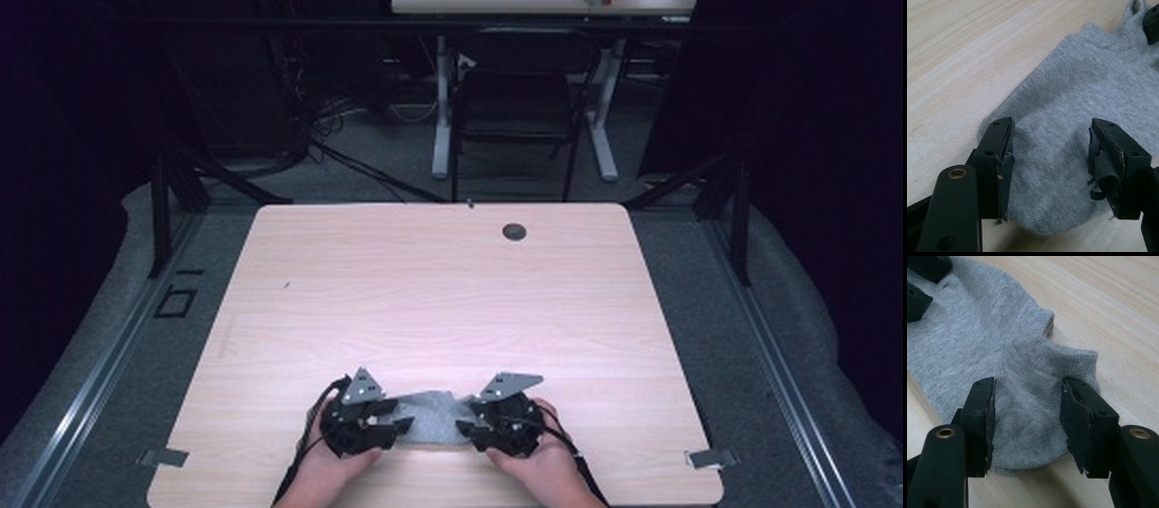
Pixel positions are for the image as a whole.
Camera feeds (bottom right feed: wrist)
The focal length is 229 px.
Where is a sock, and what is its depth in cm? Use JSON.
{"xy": [986, 324], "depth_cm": 12.0}
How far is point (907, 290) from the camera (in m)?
0.127
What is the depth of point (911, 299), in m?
0.127
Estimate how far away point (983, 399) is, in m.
0.076
